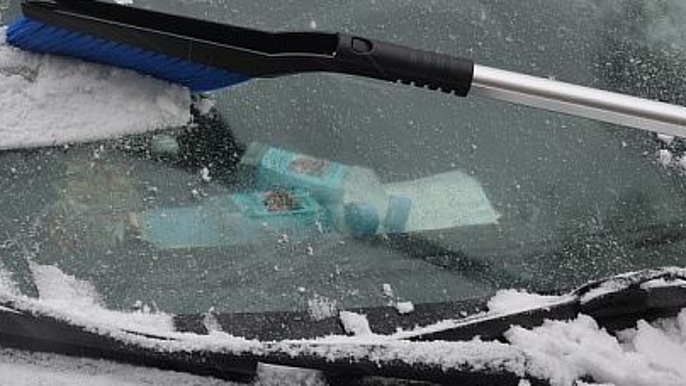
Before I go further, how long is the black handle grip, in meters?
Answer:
about 0.11 metres
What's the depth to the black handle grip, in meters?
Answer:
about 1.38 metres
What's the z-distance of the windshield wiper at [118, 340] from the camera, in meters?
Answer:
about 1.29 metres
